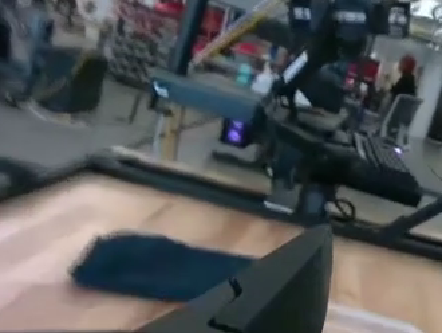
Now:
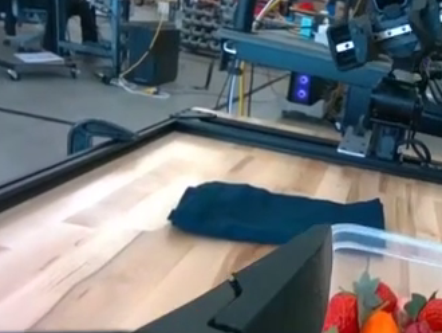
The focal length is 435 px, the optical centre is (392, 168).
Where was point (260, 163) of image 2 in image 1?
[180, 212]
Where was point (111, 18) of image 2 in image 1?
[30, 38]
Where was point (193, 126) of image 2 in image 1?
[110, 169]
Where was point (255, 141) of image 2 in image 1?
[177, 188]
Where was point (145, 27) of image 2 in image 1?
[69, 53]
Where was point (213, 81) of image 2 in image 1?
[139, 114]
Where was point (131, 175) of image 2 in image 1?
[32, 221]
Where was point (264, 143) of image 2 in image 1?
[187, 190]
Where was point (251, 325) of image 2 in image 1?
on the gripper
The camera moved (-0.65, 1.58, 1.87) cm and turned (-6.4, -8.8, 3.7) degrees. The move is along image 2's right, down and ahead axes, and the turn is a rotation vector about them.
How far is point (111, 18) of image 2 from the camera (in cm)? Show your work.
Match in image 1: (30, 38)
Lens distortion: too large to triangulate
Depth by eye: about 363.6 cm
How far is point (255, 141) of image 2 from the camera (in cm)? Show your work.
Match in image 1: (177, 188)
Lens distortion: small
Corrected for the turn = (177, 188) rotated by (6.4, 8.8, -3.7) degrees = (255, 150)
Parallax in y = 150 - 141 = 9 px, too small to triangulate
Depth by eye: about 73.0 cm
